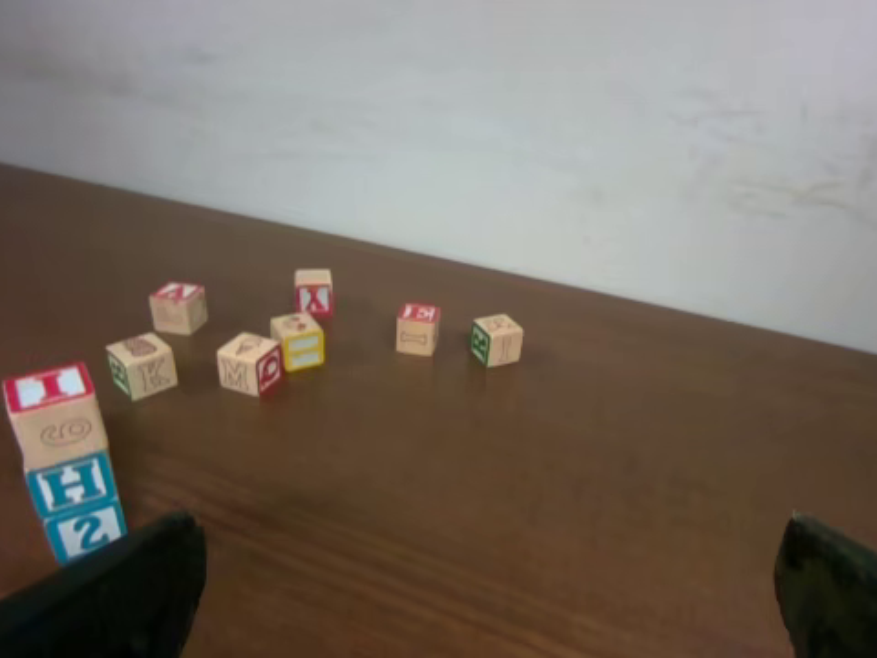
> Along the approach direction, how far must the gripper still advance to reach the pale block located at (141,364)?
26.4 cm.
> Could you tell me how far to the left or right the pale block located at (141,364) is from the fingers?
Left: 22.7 cm.
